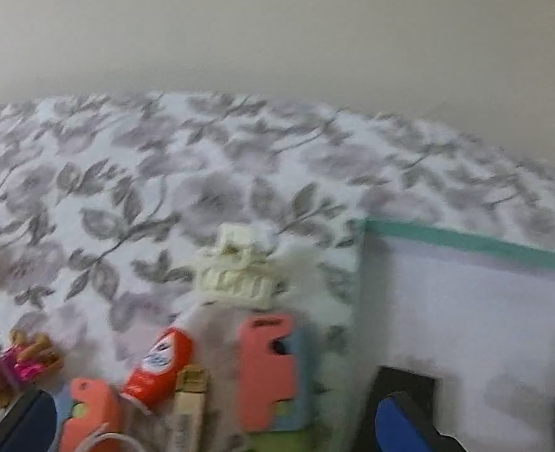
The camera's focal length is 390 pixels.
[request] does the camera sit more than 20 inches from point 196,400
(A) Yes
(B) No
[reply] (B)
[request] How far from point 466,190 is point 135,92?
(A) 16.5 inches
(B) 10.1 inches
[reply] (A)
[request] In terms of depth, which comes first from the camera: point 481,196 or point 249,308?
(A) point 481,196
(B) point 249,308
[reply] (B)
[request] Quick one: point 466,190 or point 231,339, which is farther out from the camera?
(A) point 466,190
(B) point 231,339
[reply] (A)
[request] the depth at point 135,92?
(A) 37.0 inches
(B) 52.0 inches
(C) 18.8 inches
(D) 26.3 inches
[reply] (C)
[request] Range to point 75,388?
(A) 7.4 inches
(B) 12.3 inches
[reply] (A)
